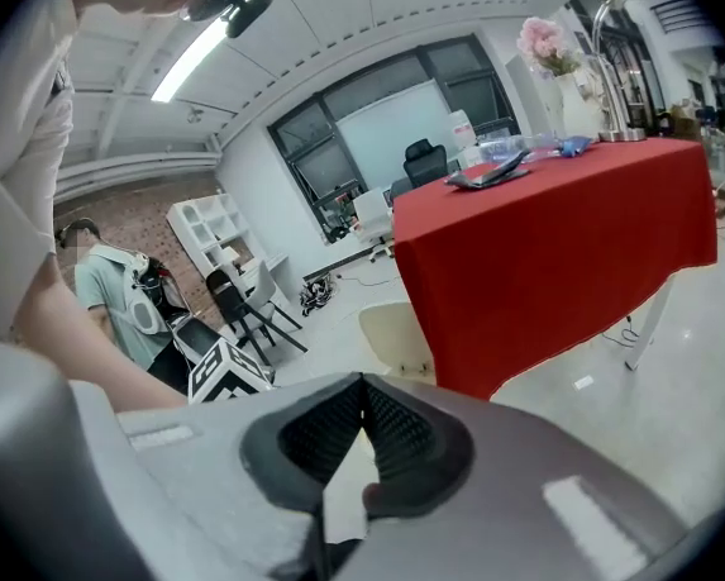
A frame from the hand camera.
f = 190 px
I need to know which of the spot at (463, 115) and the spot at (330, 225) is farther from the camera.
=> spot at (330, 225)
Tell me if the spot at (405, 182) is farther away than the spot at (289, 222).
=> no
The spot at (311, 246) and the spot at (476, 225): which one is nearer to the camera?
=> spot at (476, 225)
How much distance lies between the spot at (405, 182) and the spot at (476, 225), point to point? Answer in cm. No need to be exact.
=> 254
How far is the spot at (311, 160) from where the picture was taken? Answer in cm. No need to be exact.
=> 259
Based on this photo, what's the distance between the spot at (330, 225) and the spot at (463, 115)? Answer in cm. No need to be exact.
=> 253
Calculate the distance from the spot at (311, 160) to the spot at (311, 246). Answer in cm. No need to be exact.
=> 140
